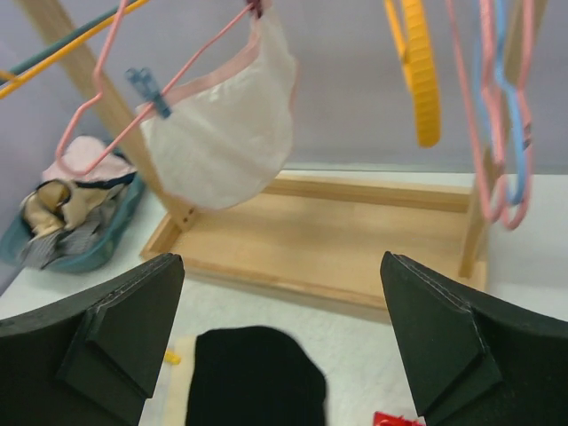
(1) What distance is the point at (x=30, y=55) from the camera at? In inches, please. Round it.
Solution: 30 in
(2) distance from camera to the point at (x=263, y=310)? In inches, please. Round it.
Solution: 22 in
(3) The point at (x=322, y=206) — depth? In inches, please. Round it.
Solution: 26 in
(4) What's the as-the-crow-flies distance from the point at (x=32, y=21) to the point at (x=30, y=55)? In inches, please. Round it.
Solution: 17 in
